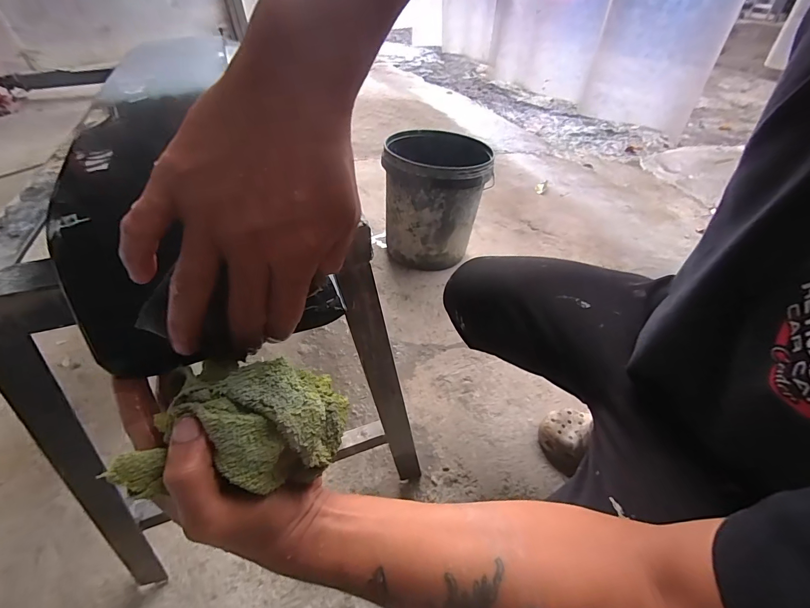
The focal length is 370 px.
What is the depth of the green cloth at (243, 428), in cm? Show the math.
Edge pixels: (111, 461), (335, 455)
Actual size ≈ 13.3 cm
Apparent size = √((335 − 111)² + (461 − 455)²) = 224 px
Depth = focal length × actual size ÷ apparent size = 370 × 13.3 ÷ 224 = 22.0 cm
